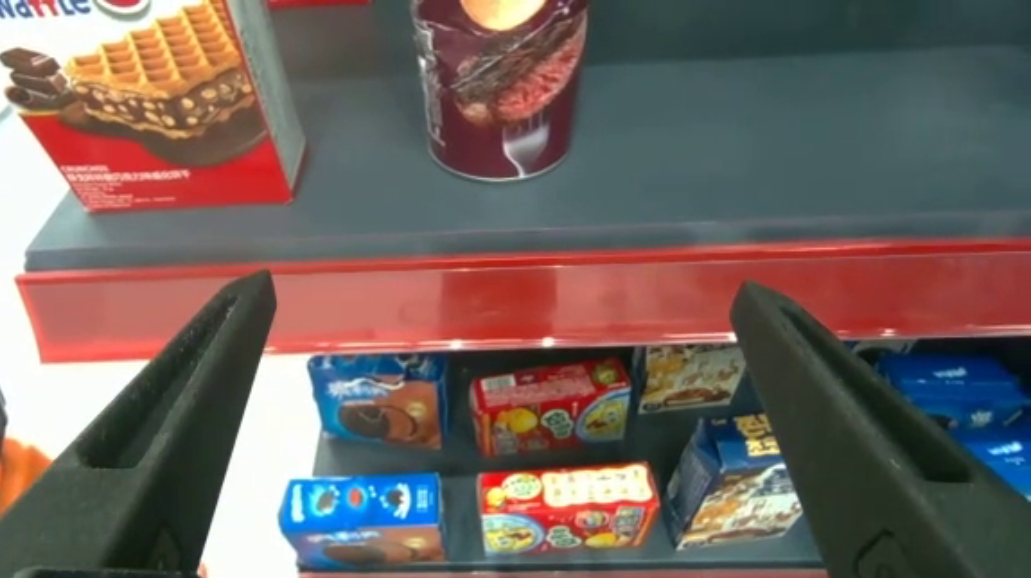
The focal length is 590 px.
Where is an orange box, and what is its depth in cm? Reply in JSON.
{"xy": [590, 505], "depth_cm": 48.4}
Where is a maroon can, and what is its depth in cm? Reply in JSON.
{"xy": [498, 45], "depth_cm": 21.1}
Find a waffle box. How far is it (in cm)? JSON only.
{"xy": [146, 87], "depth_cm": 21.7}
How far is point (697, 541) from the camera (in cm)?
51.6
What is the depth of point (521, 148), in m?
0.24
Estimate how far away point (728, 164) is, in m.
0.25
